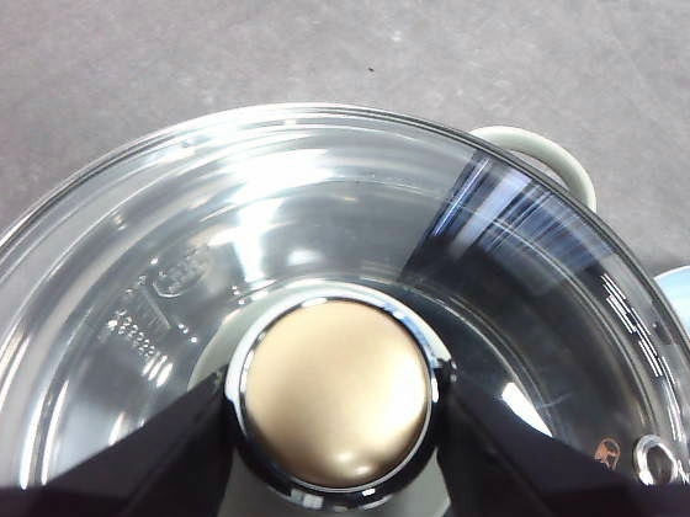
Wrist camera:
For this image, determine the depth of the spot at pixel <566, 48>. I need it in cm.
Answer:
about 45.1 cm
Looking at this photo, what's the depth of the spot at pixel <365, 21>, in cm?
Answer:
about 45.6 cm
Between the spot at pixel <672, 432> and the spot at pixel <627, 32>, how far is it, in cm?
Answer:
about 38.8 cm
